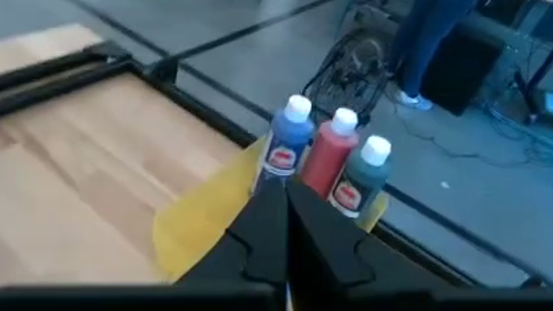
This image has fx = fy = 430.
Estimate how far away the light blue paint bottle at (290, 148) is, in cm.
52.1
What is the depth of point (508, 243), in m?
1.929
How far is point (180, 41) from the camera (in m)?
2.692
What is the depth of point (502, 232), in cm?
197.5
